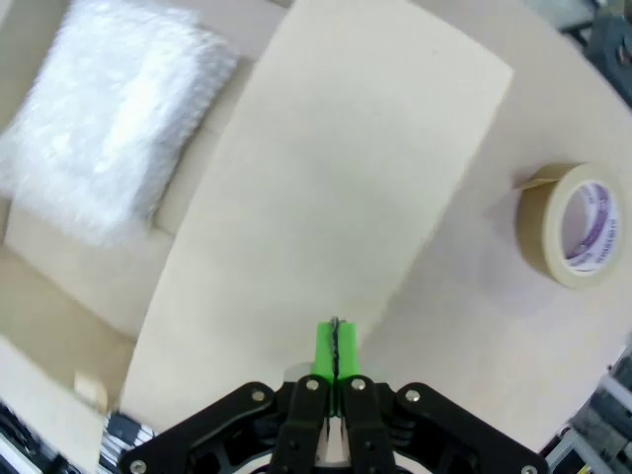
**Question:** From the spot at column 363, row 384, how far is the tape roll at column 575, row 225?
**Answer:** 306 millimeters

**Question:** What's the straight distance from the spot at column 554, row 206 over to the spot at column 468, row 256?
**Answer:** 89 millimeters

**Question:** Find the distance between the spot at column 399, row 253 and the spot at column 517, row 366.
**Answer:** 243 millimeters

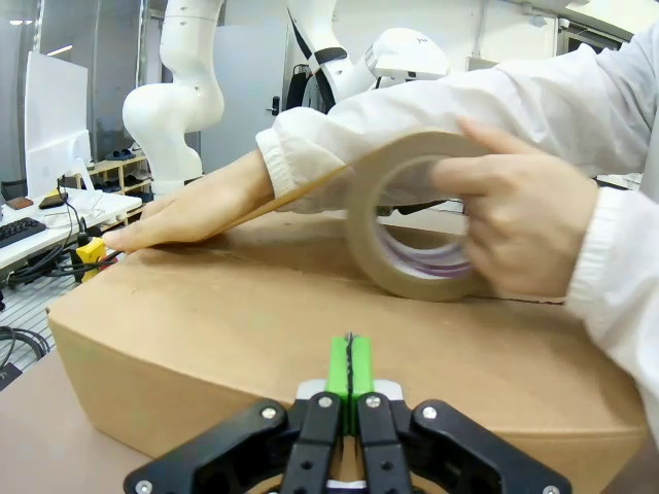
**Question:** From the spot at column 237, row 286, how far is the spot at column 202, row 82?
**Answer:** 589 millimeters

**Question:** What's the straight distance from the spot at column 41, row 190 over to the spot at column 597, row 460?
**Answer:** 1057 millimeters

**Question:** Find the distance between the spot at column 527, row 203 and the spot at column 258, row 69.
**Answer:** 4077 millimeters

